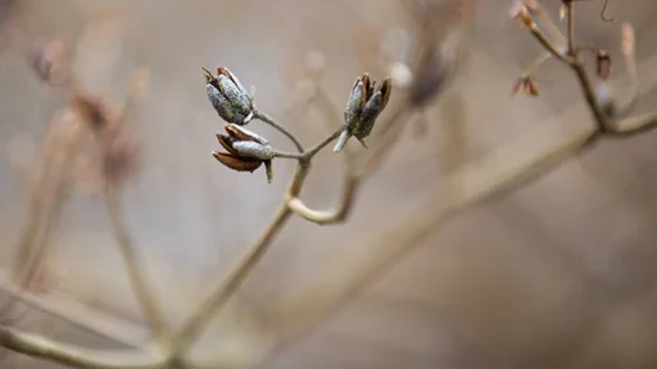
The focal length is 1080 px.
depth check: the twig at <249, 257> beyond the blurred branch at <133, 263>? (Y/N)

N.

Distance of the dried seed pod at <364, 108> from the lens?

9.9 cm.

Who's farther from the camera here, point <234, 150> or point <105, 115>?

Point <105, 115>.

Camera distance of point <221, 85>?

10.2 cm.

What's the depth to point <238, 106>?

10.2 cm.

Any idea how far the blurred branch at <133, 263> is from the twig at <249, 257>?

2.8 cm.

